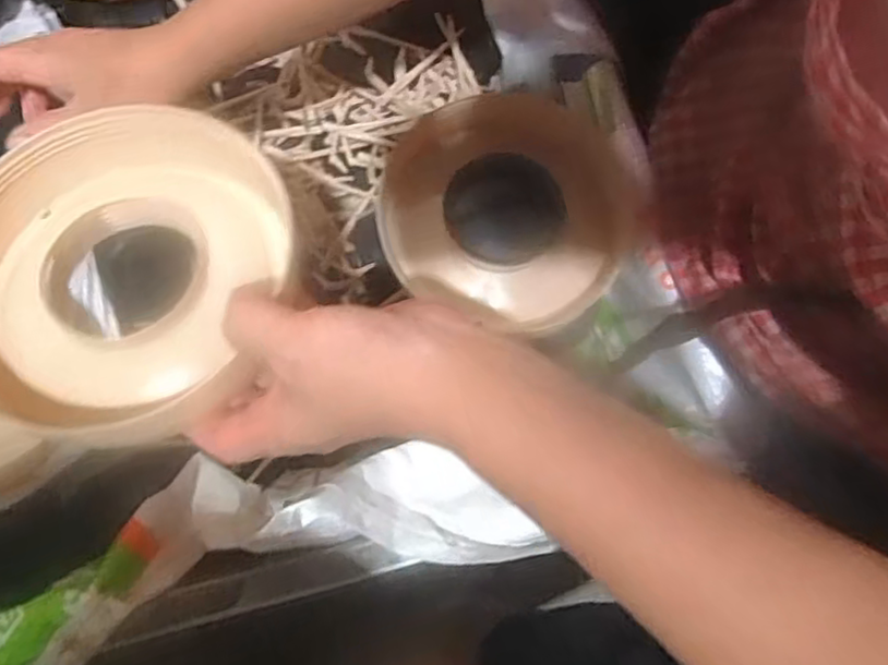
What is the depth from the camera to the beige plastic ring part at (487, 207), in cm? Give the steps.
Opposite edges: (375, 214), (643, 214)
Physical size across the line of sight ≈ 18.2 cm
Size in the image = 643 - 375 = 268 px
Focal length ≈ 740 px
Depth = focal length × physical size / size in the image = 740 × 18.2 / 268 = 50.3 cm
